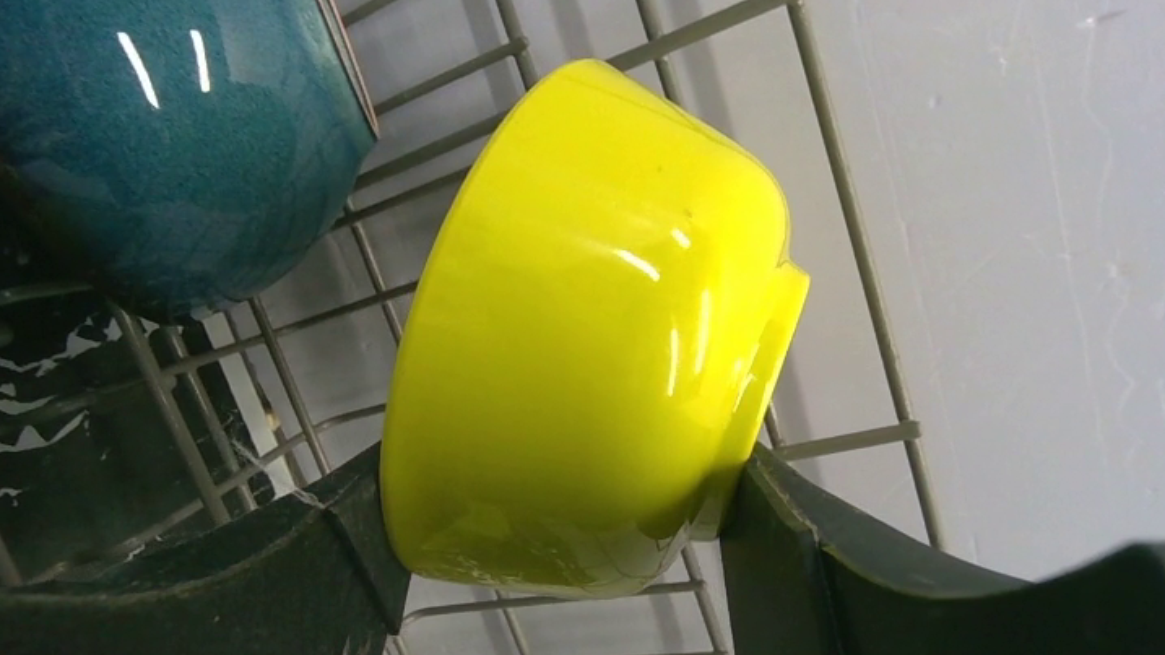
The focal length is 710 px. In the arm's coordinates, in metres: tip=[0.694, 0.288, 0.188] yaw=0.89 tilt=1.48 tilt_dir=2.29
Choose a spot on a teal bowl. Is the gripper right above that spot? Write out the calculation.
Teal bowl: pixel (125, 108)
Spot straight below the gripper: (114, 536)
Gap right in the image: about -0.074 m
Gap up in the image: about 0.063 m
Image right, in the arm's axes = (cos(yaw), sin(yaw)) = (cos(0.89), sin(0.89)) = (0.629, 0.777)
Image up, in the arm's axes = (-sin(yaw), cos(yaw)) = (-0.777, 0.629)
Move = gap right * image right + gap up * image up = -0.074 * (0.629, 0.777) + 0.063 * (-0.777, 0.629) = (-0.095, -0.018) m
Goal = tip + move = (0.694, 0.288) + (-0.095, -0.018) = (0.599, 0.270) m
Distance to move = sqrt((-0.095)^2 + (-0.018)^2) = 0.097 m
Lined up (within 0.02 m)? 0.097 >= 0.02, so no
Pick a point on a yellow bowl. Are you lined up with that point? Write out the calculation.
Yellow bowl: pixel (598, 320)
Spot straight below the gripper: (114, 536)
Gap right in the image: about -0.044 m (measured in the arm's xy plane; from this camera angle, the point appears right of the landing spot)
Gap up in the image: about -0.002 m
Image right, in the arm's axes = (cos(yaw), sin(yaw)) = (cos(0.89), sin(0.89)) = (0.629, 0.777)
Image up, in the arm's axes = (-sin(yaw), cos(yaw)) = (-0.777, 0.629)
Move = gap right * image right + gap up * image up = -0.044 * (0.629, 0.777) + (-0.002) * (-0.777, 0.629) = (-0.026, -0.035) m
Goal = tip + move = (0.694, 0.288) + (-0.026, -0.035) = (0.668, 0.253) m
Distance to move = sqrt((-0.026)^2 + (-0.035)^2) = 0.044 m
Lined up (within 0.02 m)? 0.044 >= 0.02, so no
